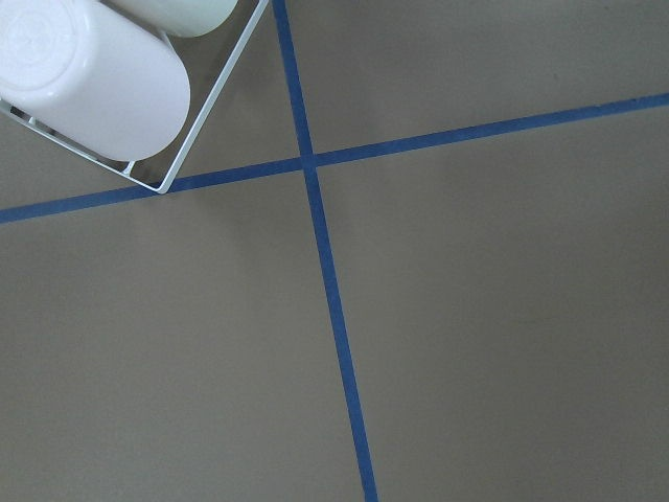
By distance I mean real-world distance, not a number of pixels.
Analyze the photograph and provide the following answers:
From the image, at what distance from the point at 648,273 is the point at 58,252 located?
1.486ft

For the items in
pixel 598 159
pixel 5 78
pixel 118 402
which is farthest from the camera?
pixel 598 159

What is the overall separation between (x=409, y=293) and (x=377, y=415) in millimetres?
96

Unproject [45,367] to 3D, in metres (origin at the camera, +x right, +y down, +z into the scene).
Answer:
(-0.213, 0.084, 0.357)

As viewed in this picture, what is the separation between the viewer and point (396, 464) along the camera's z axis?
368 millimetres

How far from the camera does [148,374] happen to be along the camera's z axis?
1.184 ft

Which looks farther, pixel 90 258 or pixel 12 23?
pixel 90 258

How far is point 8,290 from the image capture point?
35.8 centimetres

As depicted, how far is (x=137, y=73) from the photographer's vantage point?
0.234 metres

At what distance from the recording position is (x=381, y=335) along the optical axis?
14.58 inches

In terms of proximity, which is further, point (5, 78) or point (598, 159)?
point (598, 159)

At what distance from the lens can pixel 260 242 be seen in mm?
368

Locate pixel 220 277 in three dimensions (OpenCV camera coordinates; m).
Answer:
(-0.086, 0.018, 0.366)

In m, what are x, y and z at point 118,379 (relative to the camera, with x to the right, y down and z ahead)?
(-0.160, 0.093, 0.360)

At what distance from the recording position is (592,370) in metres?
0.377

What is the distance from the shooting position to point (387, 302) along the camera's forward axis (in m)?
0.371

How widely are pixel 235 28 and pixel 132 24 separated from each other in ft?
0.472

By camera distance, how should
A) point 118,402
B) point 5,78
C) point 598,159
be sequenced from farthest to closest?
point 598,159
point 118,402
point 5,78

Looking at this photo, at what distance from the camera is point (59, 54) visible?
203 mm

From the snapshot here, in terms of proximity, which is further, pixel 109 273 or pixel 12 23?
pixel 109 273

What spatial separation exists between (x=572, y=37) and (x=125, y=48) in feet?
1.101

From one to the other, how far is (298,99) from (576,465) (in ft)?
1.162

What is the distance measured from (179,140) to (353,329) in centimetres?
19.4
